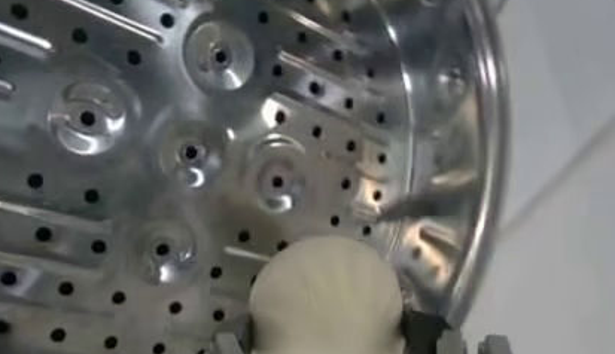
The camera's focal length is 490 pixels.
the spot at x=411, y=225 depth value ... 296 mm.
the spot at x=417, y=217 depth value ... 295 mm.
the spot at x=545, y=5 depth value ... 576 mm.
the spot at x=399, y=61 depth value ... 305 mm.
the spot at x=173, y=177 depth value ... 252 mm.
